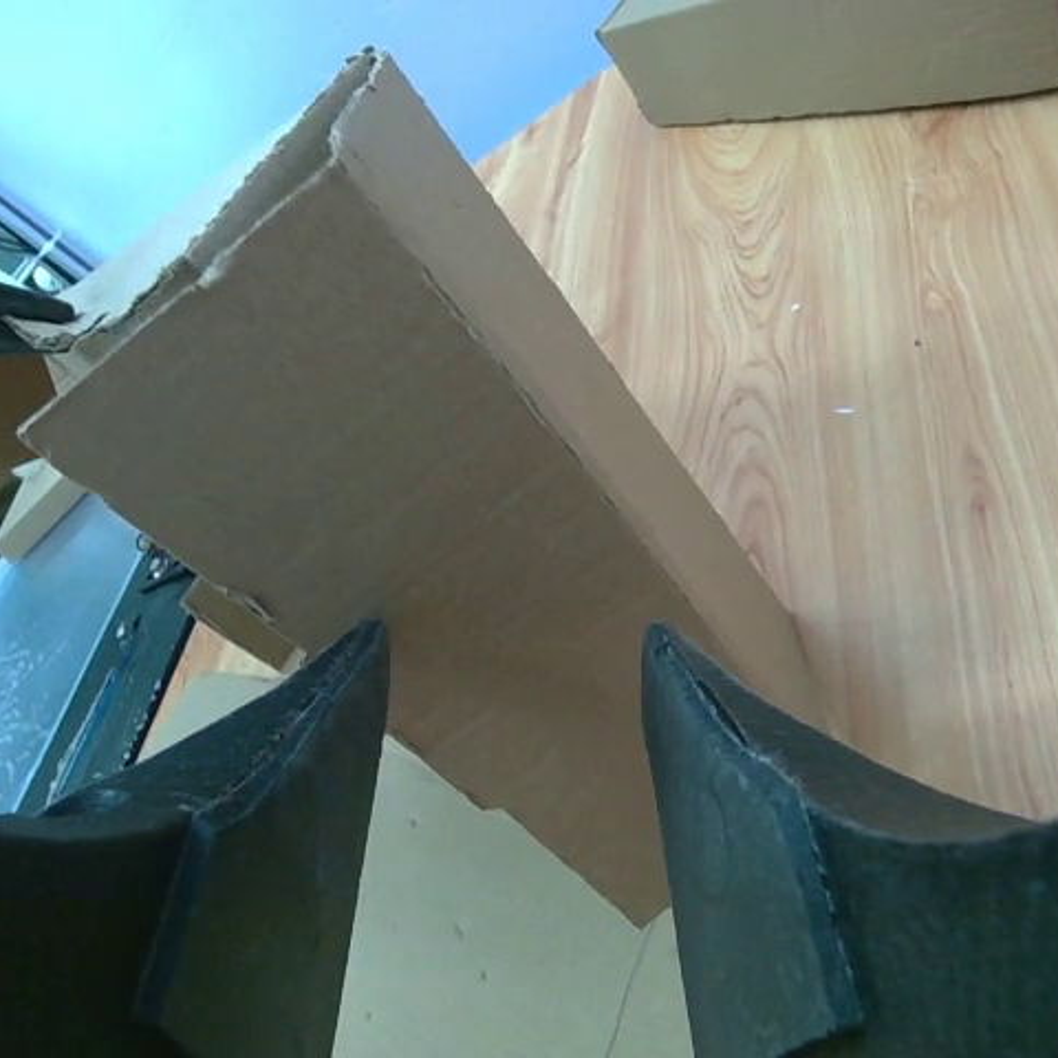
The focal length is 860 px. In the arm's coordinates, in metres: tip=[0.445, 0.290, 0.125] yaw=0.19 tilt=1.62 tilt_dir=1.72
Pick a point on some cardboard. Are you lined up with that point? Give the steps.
Cardboard: at (699, 60)
Where the gripper would land if it went straight down: (483, 636)
Error right in the image ≈ 0.065 m
Error up in the image ≈ 0.368 m
Image right, in the arm's axes = (cos(yaw), sin(yaw)) = (cos(0.19), sin(0.19)) = (0.982, 0.189)
Image up, in the arm's axes = (-sin(yaw), cos(yaw)) = (-0.189, 0.982)
Move = error right · image right + error up · image up = 0.065 · (0.982, 0.189) + 0.368 · (-0.189, 0.982) = (-0.006, 0.374) m
New position = tip + move = (0.445, 0.290) + (-0.006, 0.374) = (0.439, 0.664) m
Length of the move = √((-0.006)² + 0.374²) = 0.374 m
Lined up (within 0.02 m)? 0.374 ≥ 0.02, so no
